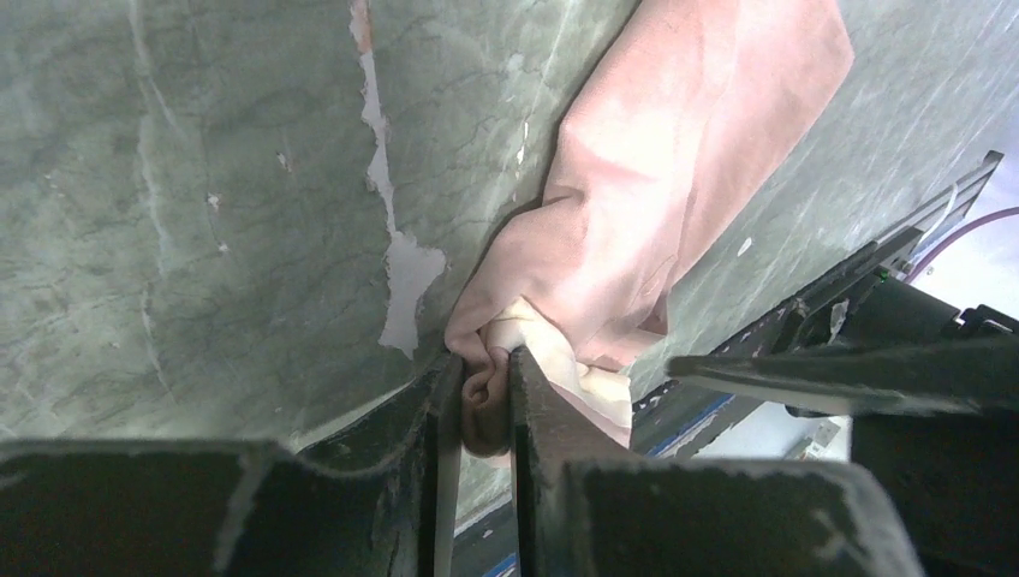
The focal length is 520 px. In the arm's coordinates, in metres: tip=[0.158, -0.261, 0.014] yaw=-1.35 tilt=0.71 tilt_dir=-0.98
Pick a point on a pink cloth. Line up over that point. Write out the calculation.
Pink cloth: at (720, 75)
Spot straight below the gripper: (473, 340)
Offset right in the image ≈ 0.077 m
Offset up in the image ≈ 0.066 m
Image right, in the arm's axes = (cos(yaw), sin(yaw)) = (cos(-1.35), sin(-1.35)) = (0.219, -0.976)
Image up, in the arm's axes = (-sin(yaw), cos(yaw)) = (0.976, 0.219)
Move = offset right * image right + offset up * image up = 0.077 * (0.219, -0.976) + 0.066 * (0.976, 0.219) = (0.081, -0.061) m
Goal = tip + move = (0.158, -0.261) + (0.081, -0.061) = (0.239, -0.322) m
Length of the move = sqrt(0.081^2 + (-0.061)^2) = 0.101 m
Lined up already (within 0.02 m)? 0.101 >= 0.02, so no
